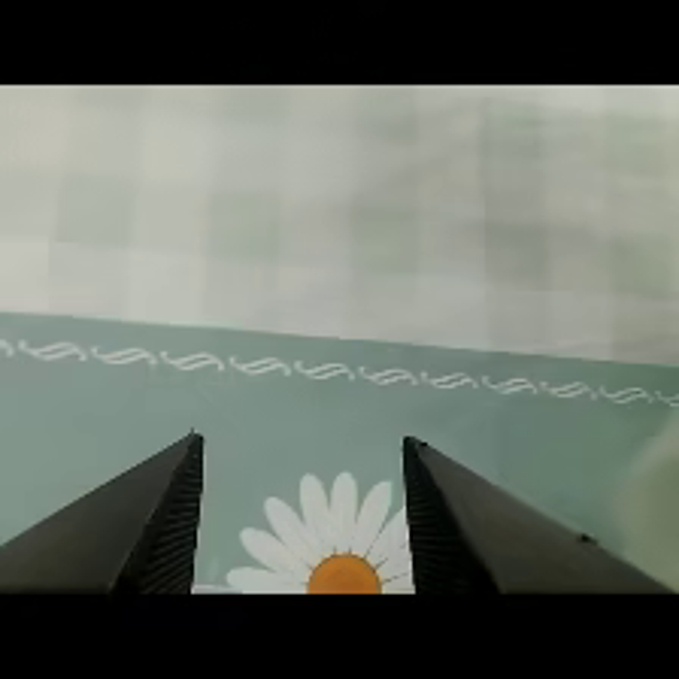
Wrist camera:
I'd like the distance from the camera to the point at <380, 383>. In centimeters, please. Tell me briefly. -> 38.6 centimetres, roughly.
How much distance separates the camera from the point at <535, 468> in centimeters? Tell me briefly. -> It's about 39.2 centimetres away.
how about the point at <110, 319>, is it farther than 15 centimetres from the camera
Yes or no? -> Yes.
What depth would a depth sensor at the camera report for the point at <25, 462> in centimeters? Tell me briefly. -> Estimated at 34.9 centimetres.
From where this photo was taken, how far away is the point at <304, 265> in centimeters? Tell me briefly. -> It's 39.0 centimetres away.
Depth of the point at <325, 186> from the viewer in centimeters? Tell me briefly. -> Maybe 40.0 centimetres.
